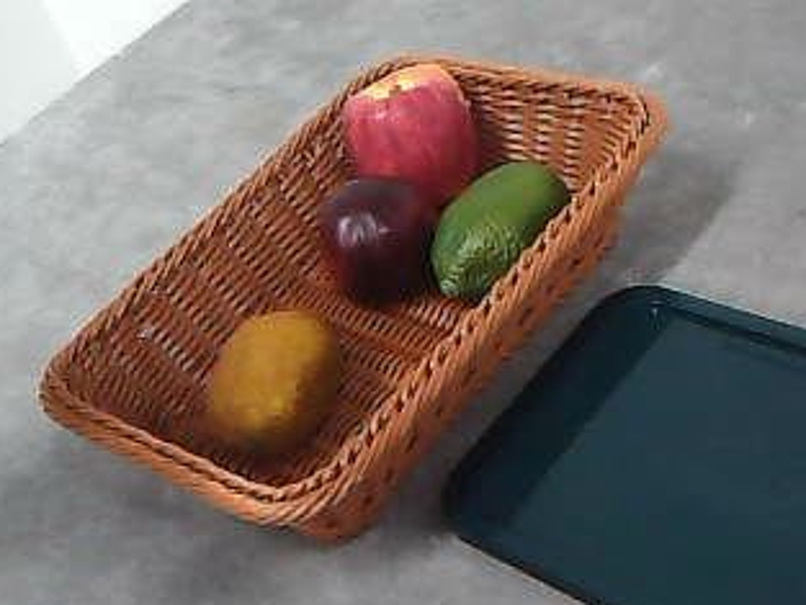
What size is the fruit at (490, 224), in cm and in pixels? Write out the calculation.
Real size ≈ 7.5 cm
Edge pixels: (436, 279), (547, 168)
Apparent size = √((547 - 436)² + (279 - 168)²) = 157 px
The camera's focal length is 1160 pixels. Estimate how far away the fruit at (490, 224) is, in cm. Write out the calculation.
Distance from the camera = focal length × real size / apparent size = 1160 × 7.5 / 157 = 55.4 cm
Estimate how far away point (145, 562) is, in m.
0.53
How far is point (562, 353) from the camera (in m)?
0.54
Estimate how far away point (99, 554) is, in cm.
54.4
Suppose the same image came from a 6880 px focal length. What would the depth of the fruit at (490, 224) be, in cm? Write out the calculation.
Distance from the camera = focal length × real size / apparent size = 6880 × 7.5 / 157 = 328.7 cm
